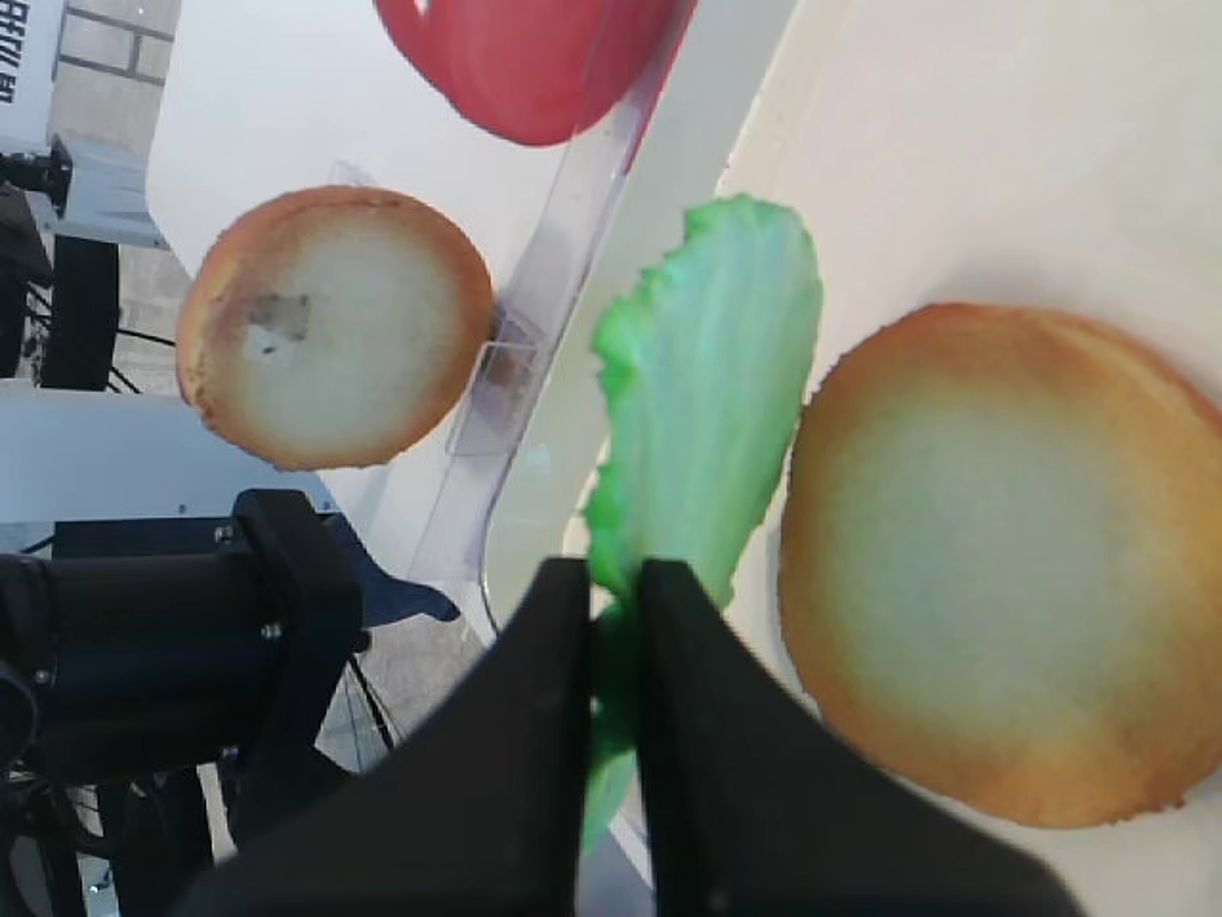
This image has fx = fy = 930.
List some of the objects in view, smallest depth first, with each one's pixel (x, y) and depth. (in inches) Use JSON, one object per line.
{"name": "round bread bun", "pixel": [1001, 570], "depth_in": 7.0}
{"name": "round bread bun", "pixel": [325, 327], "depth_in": 10.9}
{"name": "clear plastic holder", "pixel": [535, 308], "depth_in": 12.2}
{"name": "clear plastic holder", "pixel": [346, 172], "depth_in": 16.0}
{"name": "white tray", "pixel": [262, 100], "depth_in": 19.1}

